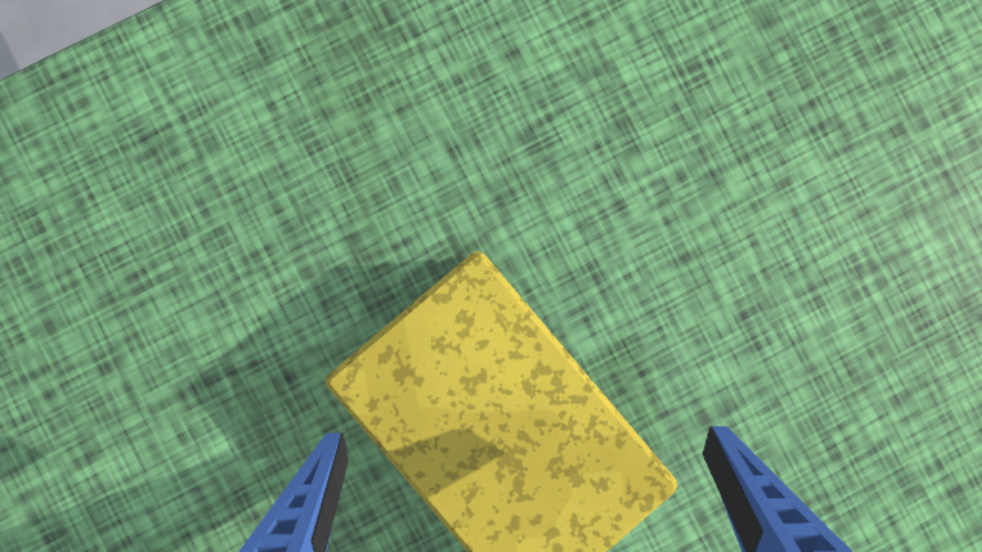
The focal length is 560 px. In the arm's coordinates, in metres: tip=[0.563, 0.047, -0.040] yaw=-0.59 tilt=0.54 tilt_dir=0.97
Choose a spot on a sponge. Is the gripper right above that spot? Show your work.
Sponge: pixel (499, 422)
Spot straight below the gripper: (518, 418)
Offset right in the picture ≈ -0.007 m
Offset up in the picture ≈ -0.001 m
Picture right, in the arm's axes = (cos(yaw), sin(yaw)) = (cos(-0.59), sin(-0.59)) = (0.831, -0.556)
Picture up, in the arm's axes = (-sin(yaw), cos(yaw)) = (0.556, 0.831)
Move = offset right * picture right + offset up * picture up = -0.007 * (0.831, -0.556) + (-0.001) * (0.556, 0.831) = (-0.006, 0.003) m
Target = tip + move = (0.563, 0.047) + (-0.006, 0.003) = (0.557, 0.050) m
Distance to move = sqrt((-0.006)^2 + 0.003^2) = 0.007 m
Lined up (within 0.02 m)? 0.007 < 0.02, so yes
